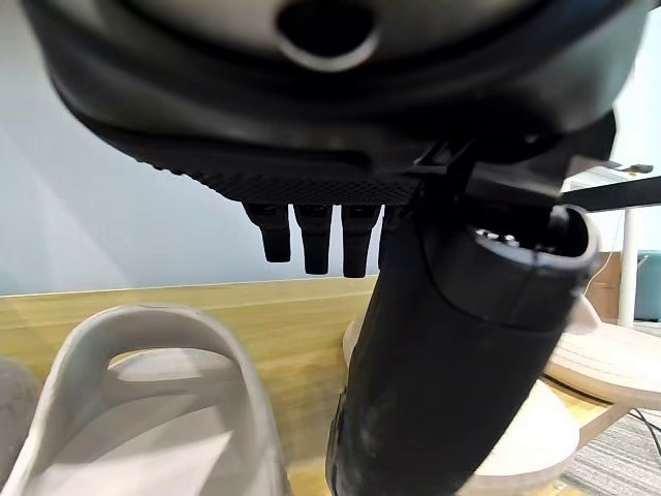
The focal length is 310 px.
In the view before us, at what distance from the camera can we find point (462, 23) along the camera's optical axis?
3.8 cm

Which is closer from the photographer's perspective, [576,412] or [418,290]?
[418,290]

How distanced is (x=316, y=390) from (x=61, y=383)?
0.140 metres

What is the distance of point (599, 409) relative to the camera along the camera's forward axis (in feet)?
0.665

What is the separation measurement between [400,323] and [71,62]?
67mm

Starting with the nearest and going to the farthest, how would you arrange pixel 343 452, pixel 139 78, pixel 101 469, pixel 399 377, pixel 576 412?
pixel 139 78, pixel 399 377, pixel 343 452, pixel 101 469, pixel 576 412

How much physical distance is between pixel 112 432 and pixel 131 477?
30mm

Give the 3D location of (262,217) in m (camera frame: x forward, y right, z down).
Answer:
(0.124, -0.033, -0.017)

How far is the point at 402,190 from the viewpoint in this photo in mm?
75

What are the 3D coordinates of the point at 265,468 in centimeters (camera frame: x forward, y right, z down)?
(11.0, -2.8, 7.3)

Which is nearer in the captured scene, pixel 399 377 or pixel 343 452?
pixel 399 377

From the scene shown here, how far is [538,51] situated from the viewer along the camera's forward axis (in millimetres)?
40

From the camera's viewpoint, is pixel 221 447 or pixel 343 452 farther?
pixel 221 447

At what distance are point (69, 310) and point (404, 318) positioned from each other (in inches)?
11.64

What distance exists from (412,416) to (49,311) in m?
0.302

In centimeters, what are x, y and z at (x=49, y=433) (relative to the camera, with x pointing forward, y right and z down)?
(11.5, -11.1, 6.5)

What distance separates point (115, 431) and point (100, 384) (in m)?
0.026

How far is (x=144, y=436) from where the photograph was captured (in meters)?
0.131

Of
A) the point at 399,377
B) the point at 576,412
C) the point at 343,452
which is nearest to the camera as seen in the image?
the point at 399,377

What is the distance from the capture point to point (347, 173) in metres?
0.062

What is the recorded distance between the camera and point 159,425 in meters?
0.137

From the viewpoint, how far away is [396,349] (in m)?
0.065

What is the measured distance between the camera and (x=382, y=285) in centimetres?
6.8
